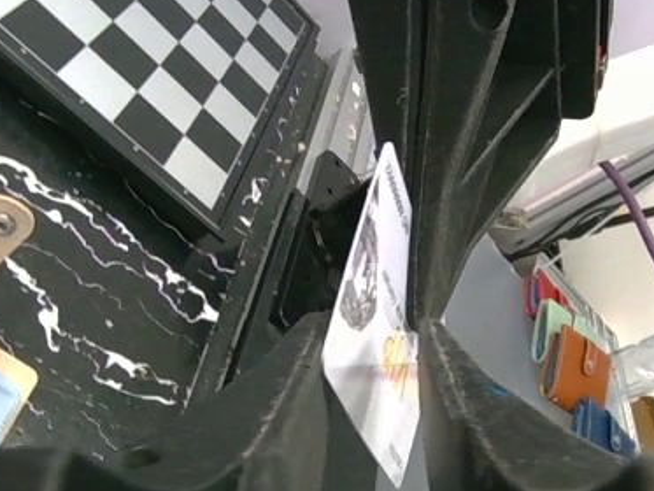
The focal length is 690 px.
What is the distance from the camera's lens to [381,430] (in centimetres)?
16.2

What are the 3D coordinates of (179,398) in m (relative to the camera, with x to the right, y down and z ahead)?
(-0.073, 0.077, 0.349)

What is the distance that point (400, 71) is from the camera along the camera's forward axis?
0.529ft

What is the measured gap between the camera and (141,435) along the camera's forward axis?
1.057ft

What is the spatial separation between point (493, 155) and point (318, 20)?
54.2cm

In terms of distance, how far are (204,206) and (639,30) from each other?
498mm

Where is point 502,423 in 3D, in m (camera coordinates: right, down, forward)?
(0.022, 0.023, 0.085)

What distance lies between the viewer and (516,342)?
0.686m

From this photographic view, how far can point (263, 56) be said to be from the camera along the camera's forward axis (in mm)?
535

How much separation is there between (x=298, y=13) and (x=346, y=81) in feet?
0.288

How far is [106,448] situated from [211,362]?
0.266ft

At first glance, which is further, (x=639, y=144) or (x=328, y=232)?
(x=328, y=232)

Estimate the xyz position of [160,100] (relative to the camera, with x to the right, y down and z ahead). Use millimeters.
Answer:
(-98, -86, 416)

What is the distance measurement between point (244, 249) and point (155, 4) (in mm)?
173

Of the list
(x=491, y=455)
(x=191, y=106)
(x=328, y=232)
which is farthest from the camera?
(x=328, y=232)

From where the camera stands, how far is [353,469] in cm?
41.7

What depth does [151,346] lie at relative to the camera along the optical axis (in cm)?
35.2

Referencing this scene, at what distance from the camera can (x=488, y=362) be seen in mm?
619

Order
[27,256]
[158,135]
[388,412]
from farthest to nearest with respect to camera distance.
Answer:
[158,135], [27,256], [388,412]

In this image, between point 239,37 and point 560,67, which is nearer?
point 560,67

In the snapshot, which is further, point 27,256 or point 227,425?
point 27,256

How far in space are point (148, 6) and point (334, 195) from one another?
7.55 inches

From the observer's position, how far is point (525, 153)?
0.197 m
